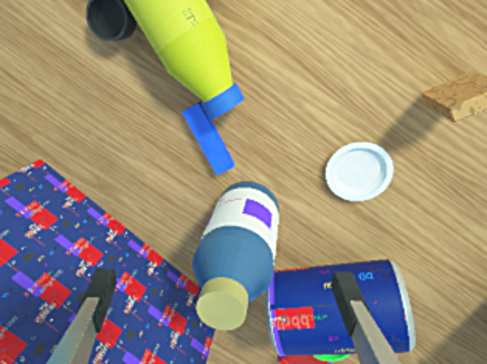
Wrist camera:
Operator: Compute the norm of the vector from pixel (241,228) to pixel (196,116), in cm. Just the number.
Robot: 10
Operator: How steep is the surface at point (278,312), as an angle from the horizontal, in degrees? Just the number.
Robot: 42
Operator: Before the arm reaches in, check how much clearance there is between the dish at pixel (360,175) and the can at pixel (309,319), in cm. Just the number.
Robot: 5
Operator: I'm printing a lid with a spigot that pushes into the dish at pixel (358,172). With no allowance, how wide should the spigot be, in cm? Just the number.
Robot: 4
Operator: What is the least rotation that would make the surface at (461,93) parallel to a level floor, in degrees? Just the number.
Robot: 89
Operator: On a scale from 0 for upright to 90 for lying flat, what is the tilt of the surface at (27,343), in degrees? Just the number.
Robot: 0
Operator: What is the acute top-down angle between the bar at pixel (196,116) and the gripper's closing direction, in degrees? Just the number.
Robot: 60
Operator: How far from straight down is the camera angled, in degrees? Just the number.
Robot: 25
